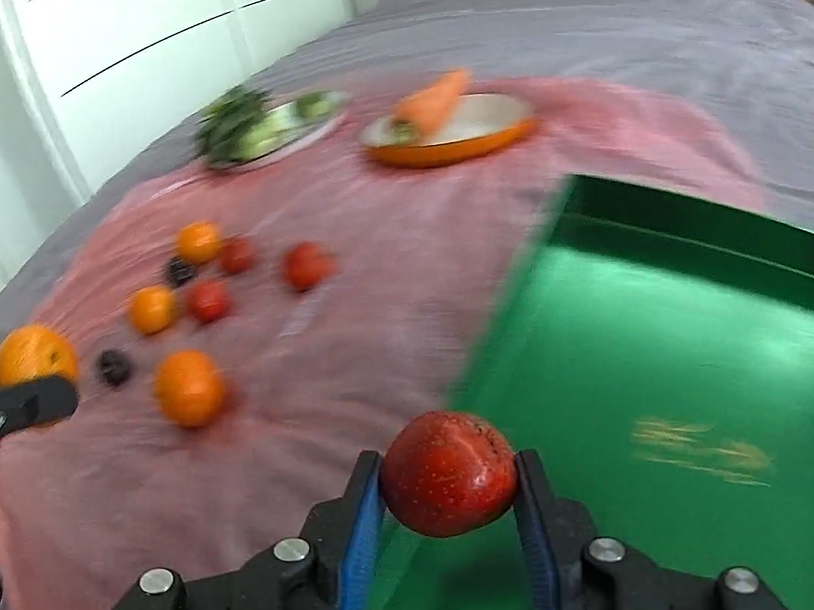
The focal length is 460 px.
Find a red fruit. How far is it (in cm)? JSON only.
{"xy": [448, 475], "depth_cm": 9.6}
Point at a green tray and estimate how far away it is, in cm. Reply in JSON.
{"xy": [723, 381], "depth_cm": 19.2}
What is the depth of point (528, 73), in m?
0.524
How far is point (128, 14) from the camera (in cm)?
73.9
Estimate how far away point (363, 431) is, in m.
0.204
